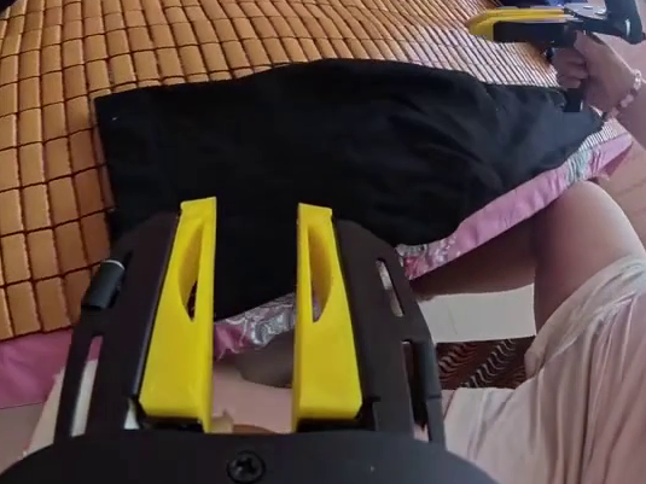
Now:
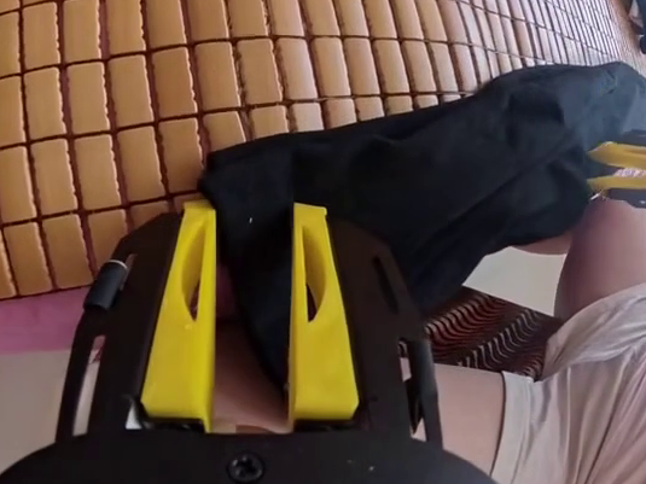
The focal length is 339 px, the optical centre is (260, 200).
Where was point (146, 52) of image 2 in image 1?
[73, 175]
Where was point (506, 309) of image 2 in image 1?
[481, 347]
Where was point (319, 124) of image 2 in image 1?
hidden
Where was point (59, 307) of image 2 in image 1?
[19, 352]
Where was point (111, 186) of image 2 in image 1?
[52, 262]
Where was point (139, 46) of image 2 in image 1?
[68, 171]
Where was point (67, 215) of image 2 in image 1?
[24, 283]
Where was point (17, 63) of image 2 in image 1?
out of view
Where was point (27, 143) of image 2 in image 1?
out of view
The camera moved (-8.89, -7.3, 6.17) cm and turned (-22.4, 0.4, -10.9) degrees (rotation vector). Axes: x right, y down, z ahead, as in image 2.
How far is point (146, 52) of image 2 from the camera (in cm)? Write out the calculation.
Match in image 1: (73, 175)
Lens distortion: too large to triangulate
Depth by eye ≈ 18.8 cm
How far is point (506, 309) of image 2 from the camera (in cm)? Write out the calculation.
Match in image 1: (481, 347)
Lens distortion: too large to triangulate
Depth by eye ≈ 46.8 cm
